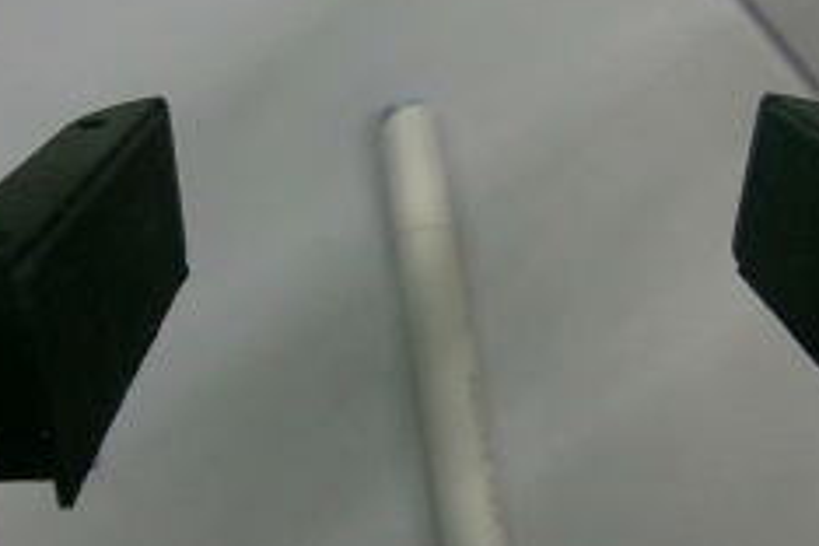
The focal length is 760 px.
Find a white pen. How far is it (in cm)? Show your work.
Pixel: (439, 334)
Edge pixels: (412, 355), (478, 344)
Apparent size = √((478 − 412)² + (355 − 344)²) = 67 px
True size ≈ 1.4 cm
Depth = focal length × true size ÷ apparent size = 760 × 1.4 ÷ 67 = 15.9 cm
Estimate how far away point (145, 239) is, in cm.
9.2
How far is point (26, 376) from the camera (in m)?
0.070
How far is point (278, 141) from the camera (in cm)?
17.5
